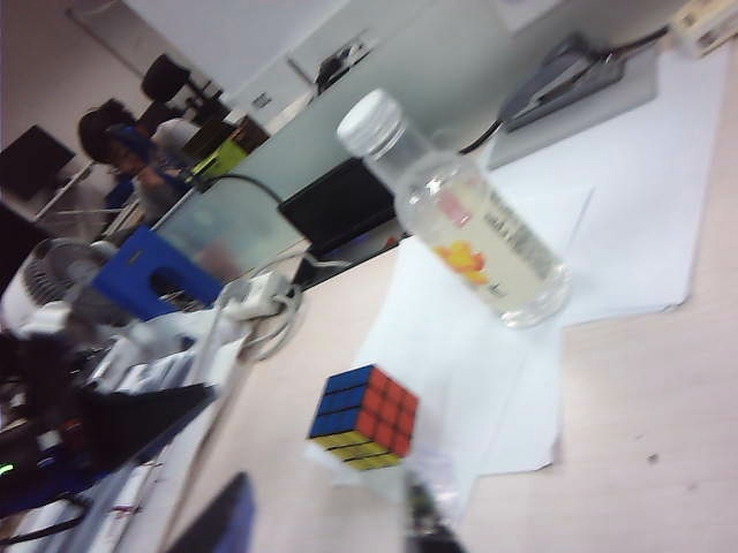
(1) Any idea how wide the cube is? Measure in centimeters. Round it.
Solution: approx. 8 centimetres
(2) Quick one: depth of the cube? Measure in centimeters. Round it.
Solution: approx. 39 centimetres
